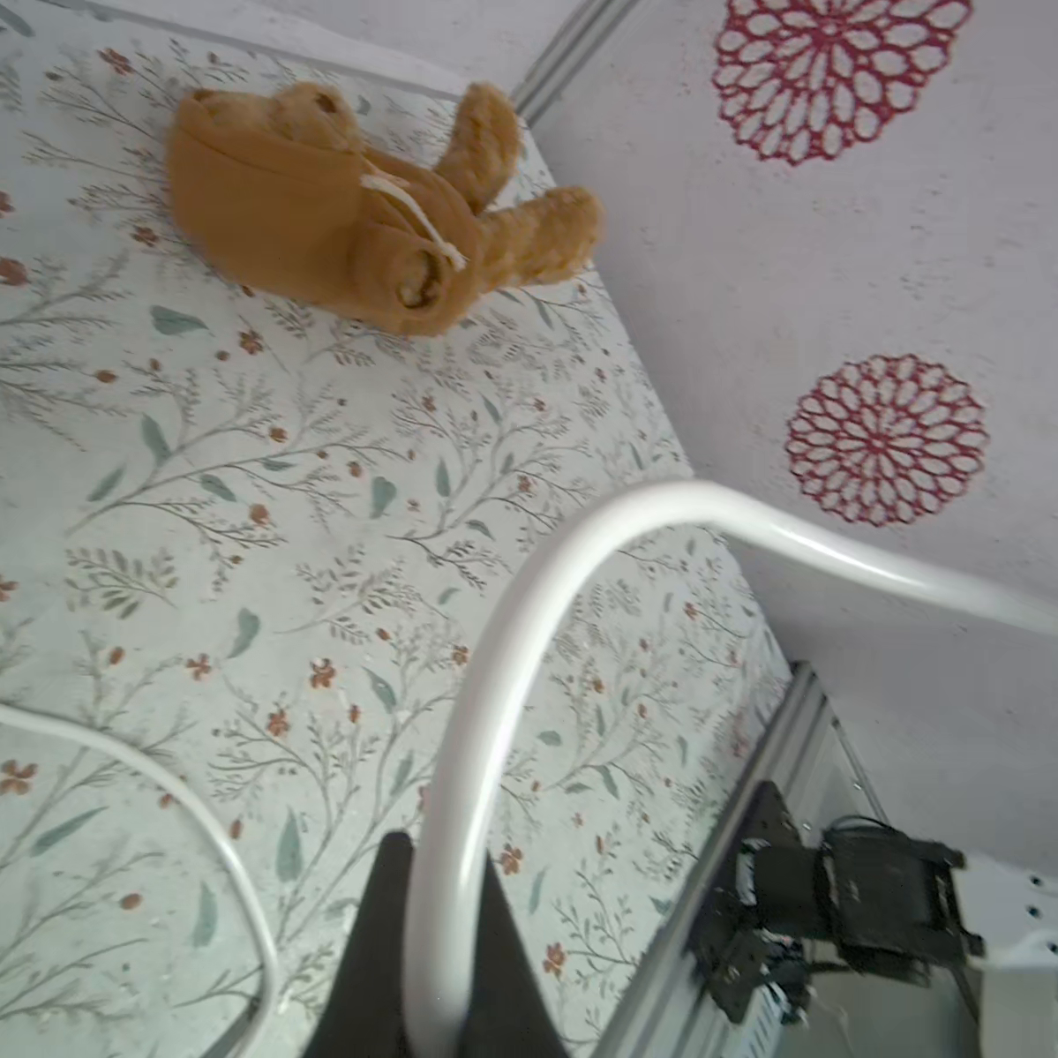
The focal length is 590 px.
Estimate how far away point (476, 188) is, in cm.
47.3
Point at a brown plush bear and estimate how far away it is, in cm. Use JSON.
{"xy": [364, 202], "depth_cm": 35.4}
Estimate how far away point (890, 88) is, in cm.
54.5
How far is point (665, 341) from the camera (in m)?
0.749
